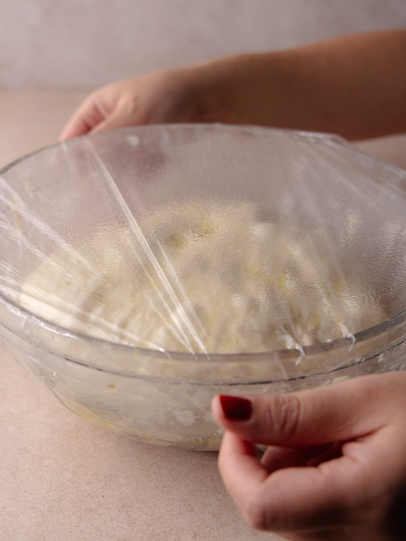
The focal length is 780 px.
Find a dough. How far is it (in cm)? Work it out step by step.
Position in the image: (202, 282)
Edge pixels: (29, 277), (373, 293)
Size in the image = √((373 − 29)² + (293 − 277)²) = 344 px
Actual size ≈ 21.0 cm
Depth = focal length × actual size ÷ size in the image = 780 × 21.0 ÷ 344 = 47.6 cm
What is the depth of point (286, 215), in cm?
54.9
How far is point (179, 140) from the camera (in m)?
0.661
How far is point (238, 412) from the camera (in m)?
0.399
